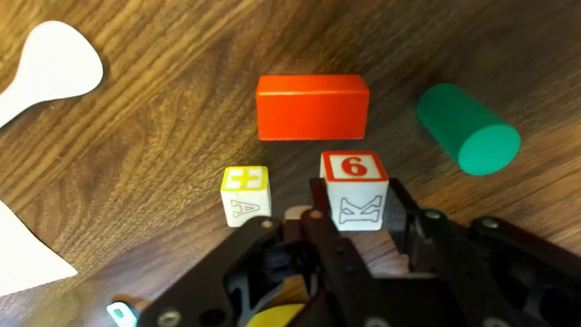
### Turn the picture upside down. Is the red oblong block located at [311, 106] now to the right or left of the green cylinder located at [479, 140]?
right

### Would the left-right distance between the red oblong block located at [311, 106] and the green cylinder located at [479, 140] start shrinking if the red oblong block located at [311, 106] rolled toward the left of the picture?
no

